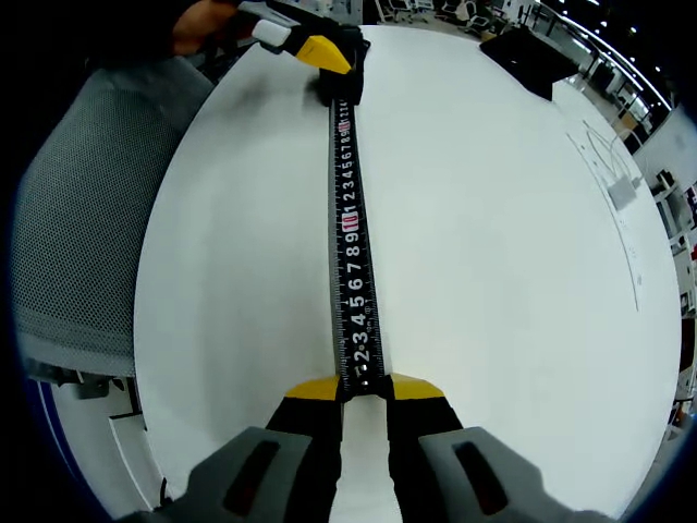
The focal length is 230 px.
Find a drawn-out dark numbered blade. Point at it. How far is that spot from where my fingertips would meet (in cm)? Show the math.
Where the fingertips would meet: at (364, 373), depth: about 12.5 cm
Drawn-out dark numbered blade: at (356, 324), depth: about 12.2 cm
Forward = object depth - fingertip depth = 12.2 - 12.5 = -0.3 cm
Right of the fingertips: about -0.4 cm
Down from the fingertips: about -3.1 cm
Total distance = sqrt(forward^2 + right^2 + down^2) = sqrt((-0.3)^2 + (-0.4)^2 + (-3.1)^2) = 3.1 cm
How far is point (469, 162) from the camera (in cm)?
17.0
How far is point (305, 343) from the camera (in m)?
0.129
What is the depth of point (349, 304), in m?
0.127
